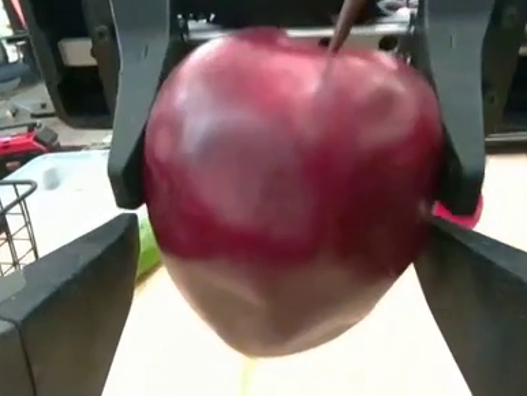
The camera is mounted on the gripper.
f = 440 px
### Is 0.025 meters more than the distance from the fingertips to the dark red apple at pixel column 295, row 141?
No.

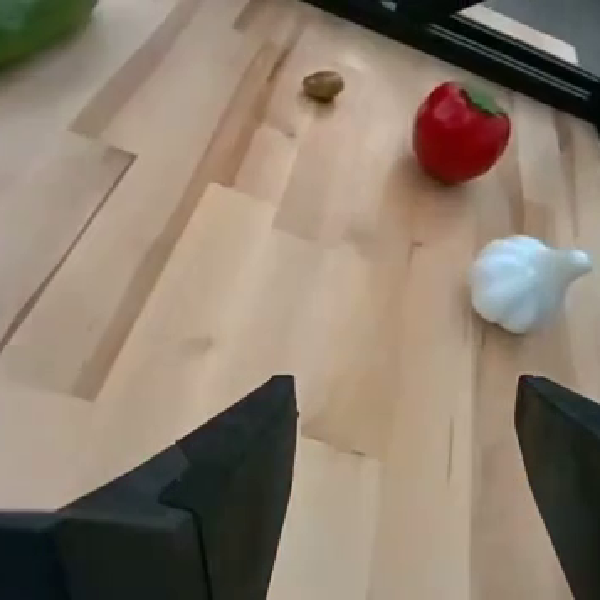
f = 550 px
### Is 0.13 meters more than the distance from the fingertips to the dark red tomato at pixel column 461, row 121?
No.

